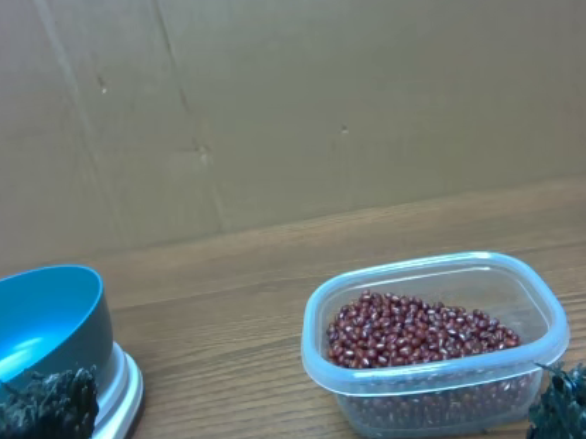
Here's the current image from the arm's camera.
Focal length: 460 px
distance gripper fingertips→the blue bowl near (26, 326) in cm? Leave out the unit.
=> 39.4
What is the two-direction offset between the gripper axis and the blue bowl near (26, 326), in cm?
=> left 25.7, then down 16.8
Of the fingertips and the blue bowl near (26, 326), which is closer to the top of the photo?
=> the blue bowl near (26, 326)
